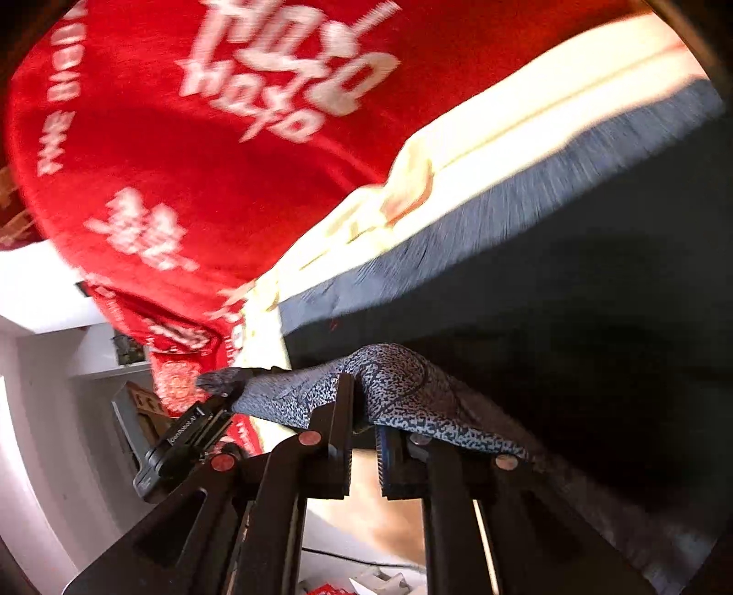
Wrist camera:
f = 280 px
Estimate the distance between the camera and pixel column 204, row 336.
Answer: 982mm.
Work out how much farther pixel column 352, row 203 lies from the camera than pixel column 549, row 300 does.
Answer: 118mm.
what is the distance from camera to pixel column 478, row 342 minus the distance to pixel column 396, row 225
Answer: -59mm.
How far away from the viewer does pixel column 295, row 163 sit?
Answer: 226mm.
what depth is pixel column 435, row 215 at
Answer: 203mm.
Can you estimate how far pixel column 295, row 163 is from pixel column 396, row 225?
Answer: 108mm.
